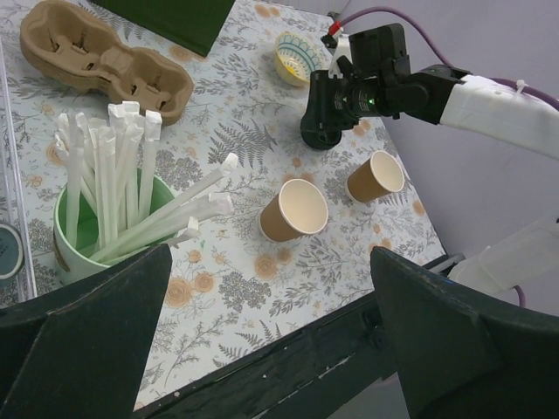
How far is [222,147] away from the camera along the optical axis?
588mm

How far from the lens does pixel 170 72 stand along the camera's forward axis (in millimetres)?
512

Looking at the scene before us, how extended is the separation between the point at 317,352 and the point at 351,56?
1.483 feet

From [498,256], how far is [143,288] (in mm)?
500

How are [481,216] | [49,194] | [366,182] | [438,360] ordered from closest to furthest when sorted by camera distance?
[438,360], [49,194], [366,182], [481,216]

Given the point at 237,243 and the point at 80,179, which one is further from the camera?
the point at 237,243

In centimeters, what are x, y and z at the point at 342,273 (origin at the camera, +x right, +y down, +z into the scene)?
(12.8, 11.1, 62.3)

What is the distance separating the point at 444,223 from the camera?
2.804 feet

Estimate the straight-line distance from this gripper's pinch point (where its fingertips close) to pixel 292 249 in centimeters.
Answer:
43.9

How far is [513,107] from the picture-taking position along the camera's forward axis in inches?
15.13

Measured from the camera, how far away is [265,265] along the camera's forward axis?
1.789 ft

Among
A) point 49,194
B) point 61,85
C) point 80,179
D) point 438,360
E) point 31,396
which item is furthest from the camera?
point 61,85

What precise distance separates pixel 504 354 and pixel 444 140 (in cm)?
85.5

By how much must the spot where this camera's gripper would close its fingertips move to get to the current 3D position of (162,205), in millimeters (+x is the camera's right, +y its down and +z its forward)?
(-113, -25, 206)

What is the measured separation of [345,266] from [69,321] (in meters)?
0.589

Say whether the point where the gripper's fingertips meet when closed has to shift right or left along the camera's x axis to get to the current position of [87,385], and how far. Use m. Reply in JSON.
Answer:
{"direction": "left", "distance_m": 0.045}

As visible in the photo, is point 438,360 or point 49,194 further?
point 49,194

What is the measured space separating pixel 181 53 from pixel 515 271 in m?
0.639

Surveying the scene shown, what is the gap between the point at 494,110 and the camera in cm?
39.6

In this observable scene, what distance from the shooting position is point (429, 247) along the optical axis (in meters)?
0.788

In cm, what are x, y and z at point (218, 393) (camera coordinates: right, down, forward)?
(-7.0, 23.4, 44.1)

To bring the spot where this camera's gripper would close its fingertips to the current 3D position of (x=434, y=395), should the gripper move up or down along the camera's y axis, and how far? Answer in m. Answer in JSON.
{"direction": "down", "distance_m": 0.031}

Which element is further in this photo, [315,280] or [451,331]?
[315,280]

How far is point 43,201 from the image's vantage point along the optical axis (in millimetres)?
418

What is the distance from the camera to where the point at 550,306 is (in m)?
0.714

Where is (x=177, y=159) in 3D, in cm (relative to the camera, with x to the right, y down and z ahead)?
(-14.9, -8.4, 53.6)

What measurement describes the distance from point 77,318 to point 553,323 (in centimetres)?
10.3
